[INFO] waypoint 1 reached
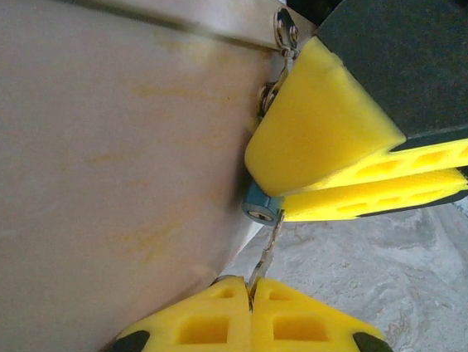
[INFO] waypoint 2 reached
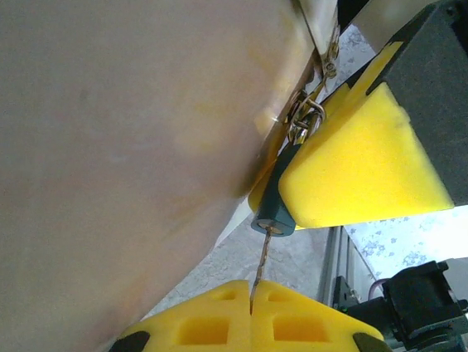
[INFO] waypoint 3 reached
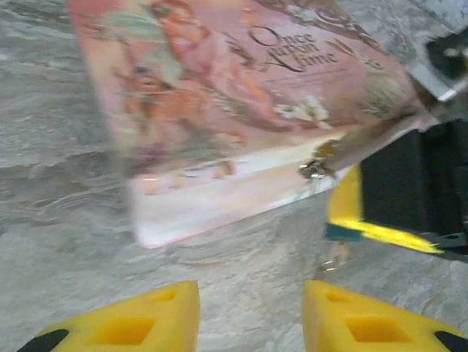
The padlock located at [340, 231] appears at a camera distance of 19 cm.
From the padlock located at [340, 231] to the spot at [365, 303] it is 12 cm.
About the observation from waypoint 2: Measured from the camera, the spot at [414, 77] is 7 cm away.
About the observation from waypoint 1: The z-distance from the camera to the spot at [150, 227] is 6 cm.
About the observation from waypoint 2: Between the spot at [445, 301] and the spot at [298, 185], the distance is 34 cm.
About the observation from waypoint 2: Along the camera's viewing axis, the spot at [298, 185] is 9 cm out.
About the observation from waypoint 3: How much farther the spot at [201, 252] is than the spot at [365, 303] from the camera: 16 cm.
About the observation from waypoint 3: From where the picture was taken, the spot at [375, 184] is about 15 cm away.
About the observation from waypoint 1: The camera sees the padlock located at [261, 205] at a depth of 9 cm.
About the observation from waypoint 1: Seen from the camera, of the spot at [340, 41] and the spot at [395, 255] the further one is the spot at [395, 255].
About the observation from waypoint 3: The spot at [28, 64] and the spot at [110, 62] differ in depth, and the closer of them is the spot at [110, 62].
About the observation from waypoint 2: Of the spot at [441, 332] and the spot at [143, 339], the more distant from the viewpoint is the spot at [441, 332].
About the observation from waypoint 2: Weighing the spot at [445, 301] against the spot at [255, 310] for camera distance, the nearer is the spot at [255, 310].
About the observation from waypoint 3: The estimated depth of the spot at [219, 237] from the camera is 24 cm.
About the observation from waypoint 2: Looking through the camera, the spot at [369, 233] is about 69 cm away.
